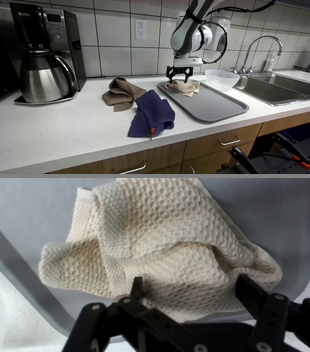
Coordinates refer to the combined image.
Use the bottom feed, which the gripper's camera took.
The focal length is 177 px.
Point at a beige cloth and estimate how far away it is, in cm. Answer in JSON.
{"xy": [174, 238], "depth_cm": 13.5}
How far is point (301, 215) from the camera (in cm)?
15.0
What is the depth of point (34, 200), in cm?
16.3
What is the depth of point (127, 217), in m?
0.136
